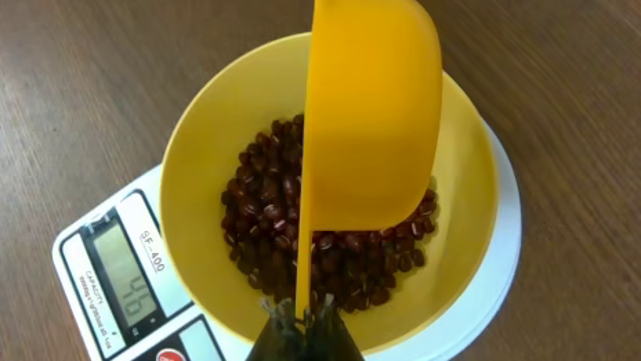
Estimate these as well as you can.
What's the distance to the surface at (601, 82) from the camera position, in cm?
approximately 25cm

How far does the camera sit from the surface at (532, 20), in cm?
approximately 26cm

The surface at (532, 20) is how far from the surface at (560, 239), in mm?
approximately 128mm

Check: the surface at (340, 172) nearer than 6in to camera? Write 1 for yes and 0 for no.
1

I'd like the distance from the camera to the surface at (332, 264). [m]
approximately 0.18m

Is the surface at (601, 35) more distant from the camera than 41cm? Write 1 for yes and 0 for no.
0

